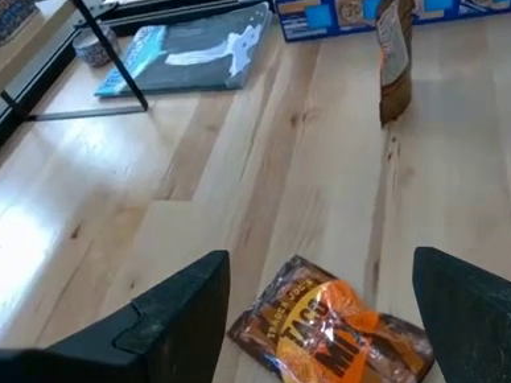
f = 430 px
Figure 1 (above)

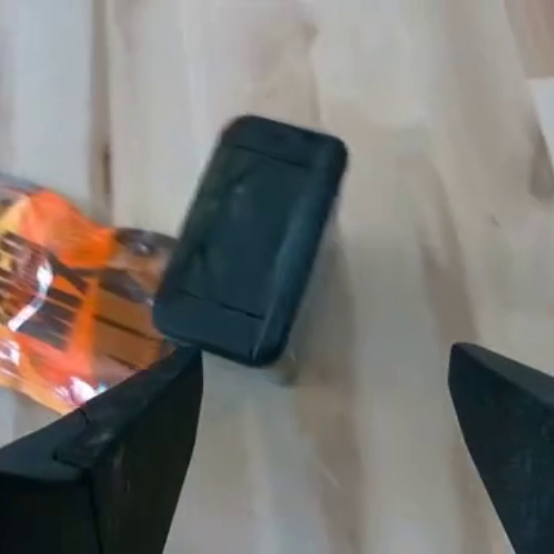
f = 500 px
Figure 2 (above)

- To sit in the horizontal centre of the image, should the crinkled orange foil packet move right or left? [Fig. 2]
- right
